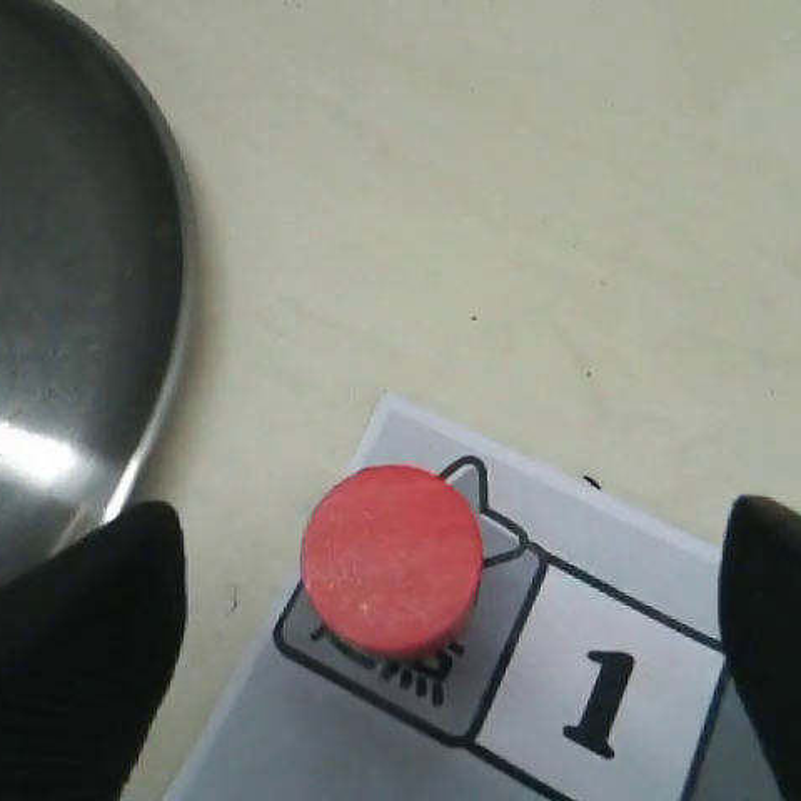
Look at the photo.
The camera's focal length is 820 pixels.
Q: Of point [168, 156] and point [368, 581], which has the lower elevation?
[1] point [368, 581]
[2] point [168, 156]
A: 2
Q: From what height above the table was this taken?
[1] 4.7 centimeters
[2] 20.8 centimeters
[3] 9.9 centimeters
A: 2
